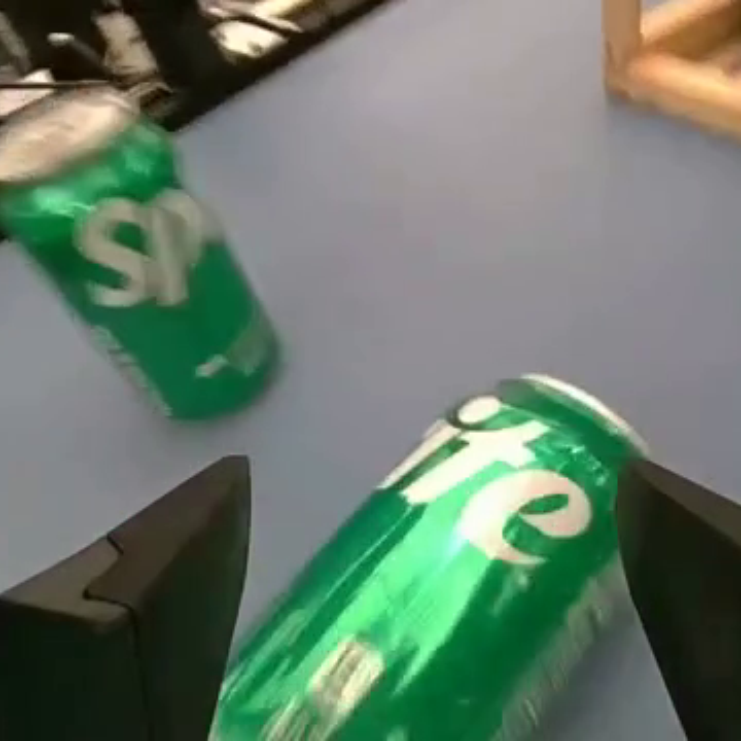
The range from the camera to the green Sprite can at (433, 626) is 14 cm.
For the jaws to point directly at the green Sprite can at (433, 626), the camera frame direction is down.
